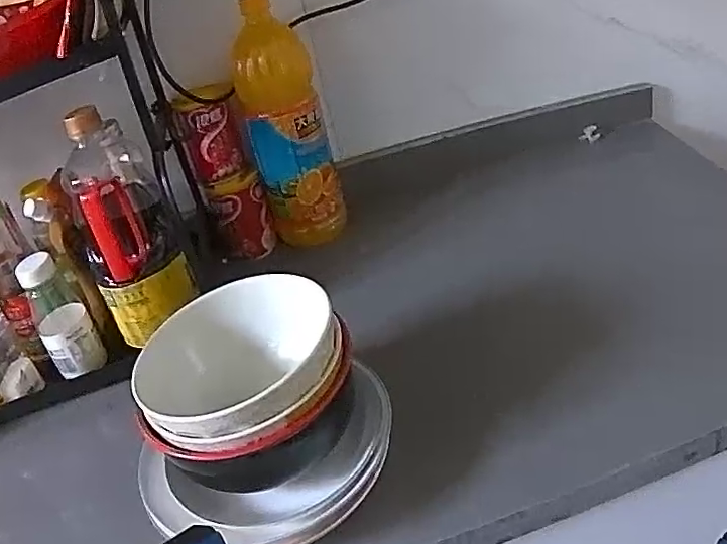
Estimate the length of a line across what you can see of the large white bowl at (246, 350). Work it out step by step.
Real size ≈ 15.2 cm
Edges: (143, 411), (330, 304)
Size in pixels = √((330 - 143)² + (411 - 304)²) = 215 px
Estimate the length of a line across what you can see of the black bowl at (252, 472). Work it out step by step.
Real size ≈ 12.2 cm
Edges: (195, 481), (352, 412)
Size in pixels = √((352 - 195)² + (481 - 412)²) = 171 px
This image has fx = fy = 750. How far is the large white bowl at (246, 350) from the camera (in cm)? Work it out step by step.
Distance from the camera = focal length × real size / size in pixels = 750 × 15.2 / 215 = 53.0 cm
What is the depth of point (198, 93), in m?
0.723
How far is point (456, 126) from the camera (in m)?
0.888
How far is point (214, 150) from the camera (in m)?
0.736
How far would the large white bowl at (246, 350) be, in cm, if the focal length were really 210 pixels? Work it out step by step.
Distance from the camera = focal length × real size / size in pixels = 210 × 15.2 / 215 = 14.8 cm
